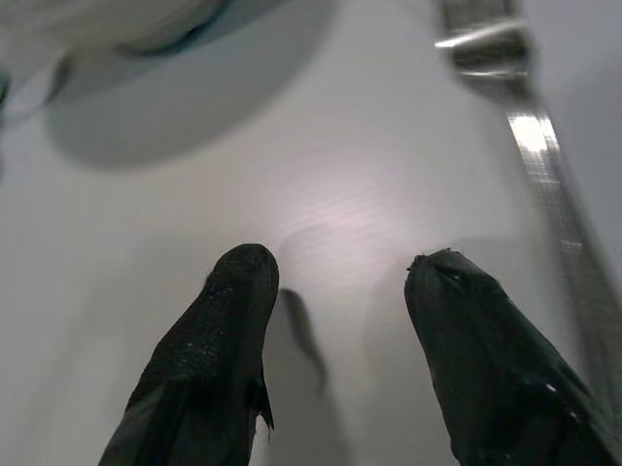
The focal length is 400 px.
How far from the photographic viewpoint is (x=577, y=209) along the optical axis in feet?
0.318

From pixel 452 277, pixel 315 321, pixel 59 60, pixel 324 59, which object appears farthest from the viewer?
pixel 59 60

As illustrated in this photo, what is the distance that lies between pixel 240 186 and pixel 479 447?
10.2 centimetres

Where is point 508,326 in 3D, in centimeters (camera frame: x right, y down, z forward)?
(3.2, 1.5, 6.6)

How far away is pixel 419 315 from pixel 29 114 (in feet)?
0.703

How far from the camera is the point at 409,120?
12.4 centimetres

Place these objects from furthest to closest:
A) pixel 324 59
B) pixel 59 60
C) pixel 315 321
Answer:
pixel 59 60 → pixel 324 59 → pixel 315 321

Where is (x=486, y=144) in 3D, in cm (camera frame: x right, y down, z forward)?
(4.8, -2.6, 11.2)

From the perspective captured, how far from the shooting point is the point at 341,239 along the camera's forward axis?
0.119m

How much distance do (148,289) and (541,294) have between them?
0.115 m

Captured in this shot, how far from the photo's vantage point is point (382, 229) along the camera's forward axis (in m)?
0.115

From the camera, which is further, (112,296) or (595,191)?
(112,296)

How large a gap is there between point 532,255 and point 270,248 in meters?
0.073

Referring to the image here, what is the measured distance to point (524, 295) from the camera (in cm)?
9.2

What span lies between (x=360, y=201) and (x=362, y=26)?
0.244 feet

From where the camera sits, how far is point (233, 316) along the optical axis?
7.0 cm

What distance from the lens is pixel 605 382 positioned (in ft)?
0.264

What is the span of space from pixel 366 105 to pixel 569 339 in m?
0.089

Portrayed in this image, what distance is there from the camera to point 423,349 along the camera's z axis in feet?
0.300

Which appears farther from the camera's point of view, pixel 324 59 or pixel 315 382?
pixel 324 59

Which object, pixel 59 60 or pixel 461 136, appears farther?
pixel 59 60

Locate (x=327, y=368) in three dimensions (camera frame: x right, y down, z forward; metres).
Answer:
(0.003, 0.035, 0.104)

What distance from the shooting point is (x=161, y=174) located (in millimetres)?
151
